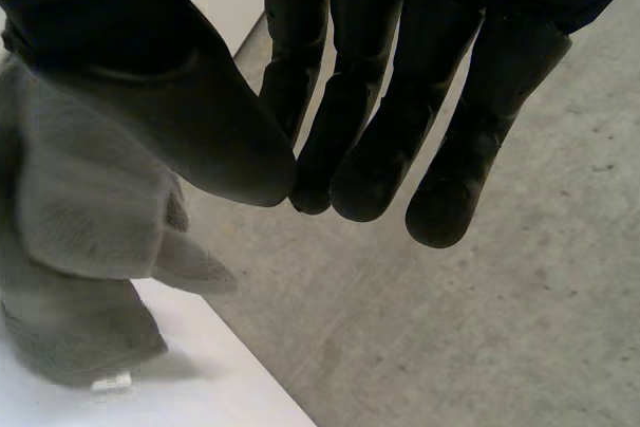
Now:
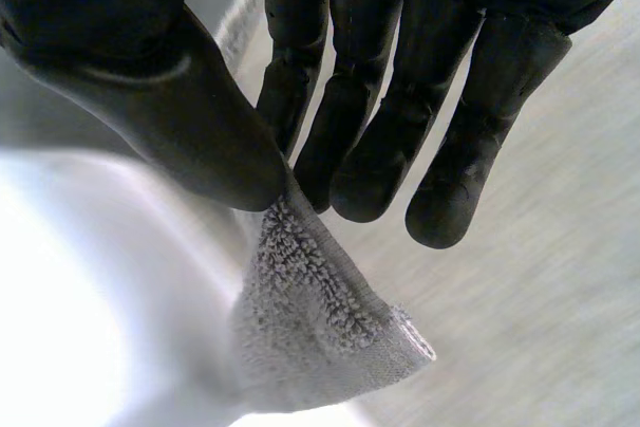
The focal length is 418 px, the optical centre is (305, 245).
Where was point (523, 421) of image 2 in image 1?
out of view
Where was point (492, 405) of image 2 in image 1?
out of view
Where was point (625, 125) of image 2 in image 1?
out of view
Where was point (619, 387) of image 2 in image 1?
out of view
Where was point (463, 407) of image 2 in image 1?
out of view
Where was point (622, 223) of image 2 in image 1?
out of view
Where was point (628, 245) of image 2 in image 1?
out of view
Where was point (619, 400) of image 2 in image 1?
out of view
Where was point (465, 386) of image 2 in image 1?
out of view
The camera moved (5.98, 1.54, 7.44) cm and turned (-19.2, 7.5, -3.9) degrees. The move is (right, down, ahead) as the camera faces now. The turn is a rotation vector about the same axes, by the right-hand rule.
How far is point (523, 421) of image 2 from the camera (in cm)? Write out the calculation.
Match in image 1: out of view, so can't triangulate
Estimated depth ≈ 53.2 cm
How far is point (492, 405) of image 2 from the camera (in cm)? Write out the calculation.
Match in image 1: out of view, so can't triangulate
Estimated depth ≈ 54.3 cm
